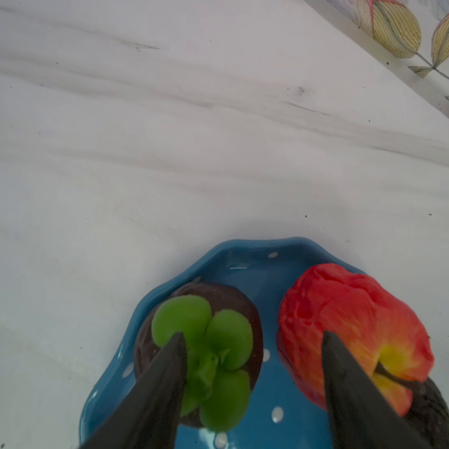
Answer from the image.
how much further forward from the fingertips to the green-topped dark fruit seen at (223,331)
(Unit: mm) Around 11 mm.
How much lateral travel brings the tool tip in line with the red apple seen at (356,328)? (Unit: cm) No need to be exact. Right by 4 cm.
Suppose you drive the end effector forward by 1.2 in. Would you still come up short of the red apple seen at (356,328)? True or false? False.
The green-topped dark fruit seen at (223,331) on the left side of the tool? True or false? True.
